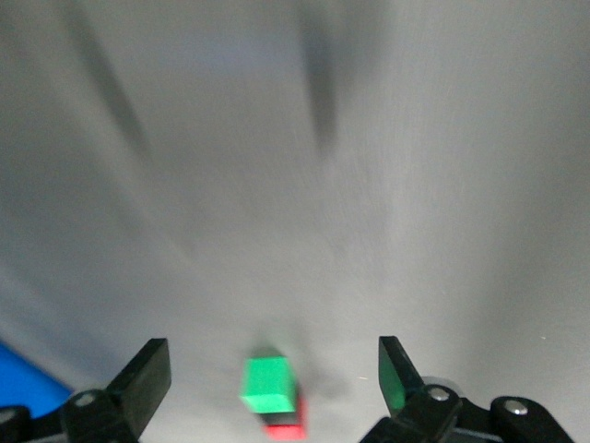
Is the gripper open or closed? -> The gripper is open.
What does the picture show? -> A robot gripper's two black fingers are above a pale grey surface, with a green block and a red block between them and something blue at the left edge.
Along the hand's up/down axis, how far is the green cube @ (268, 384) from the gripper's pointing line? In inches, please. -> Down by 3.3 inches
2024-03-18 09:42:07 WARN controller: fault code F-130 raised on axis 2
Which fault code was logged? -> F-130
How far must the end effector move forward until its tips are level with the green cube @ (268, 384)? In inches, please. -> ~5.1 inches
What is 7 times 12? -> 84
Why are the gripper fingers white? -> They aren't white; they're black.
